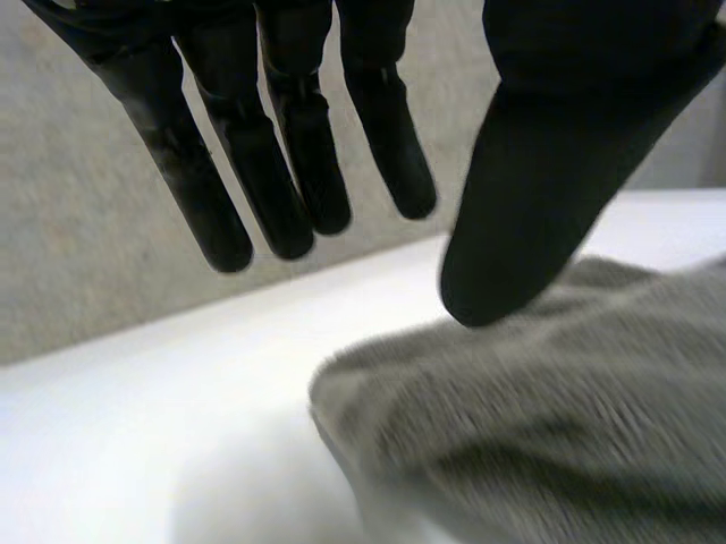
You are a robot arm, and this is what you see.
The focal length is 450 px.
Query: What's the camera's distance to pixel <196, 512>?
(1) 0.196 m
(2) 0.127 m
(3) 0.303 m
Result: 3
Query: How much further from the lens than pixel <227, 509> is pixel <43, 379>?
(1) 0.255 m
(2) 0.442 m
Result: 1
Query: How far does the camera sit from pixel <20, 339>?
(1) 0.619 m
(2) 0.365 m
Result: 1
